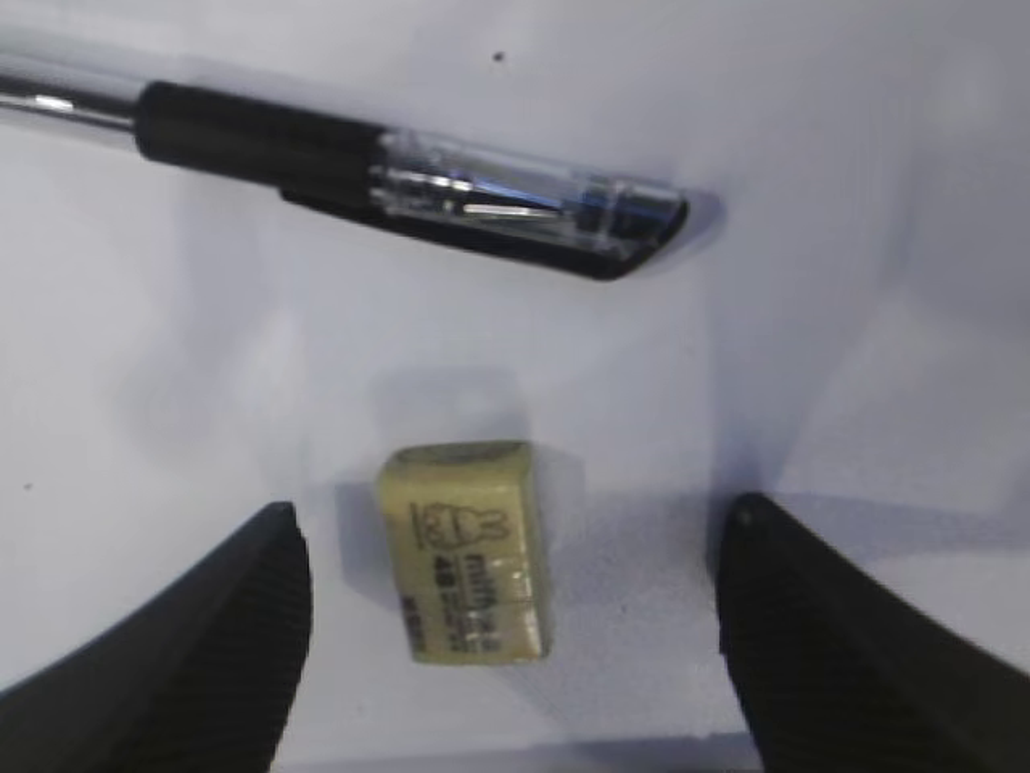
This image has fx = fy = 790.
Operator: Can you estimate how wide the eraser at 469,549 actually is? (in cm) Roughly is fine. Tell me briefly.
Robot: It's about 2 centimeters across.
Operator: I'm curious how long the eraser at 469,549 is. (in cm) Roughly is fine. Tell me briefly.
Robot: Looks like 3 centimeters.
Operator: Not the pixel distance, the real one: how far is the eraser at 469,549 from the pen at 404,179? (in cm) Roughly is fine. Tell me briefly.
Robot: Roughly 5 centimeters in a straight line.
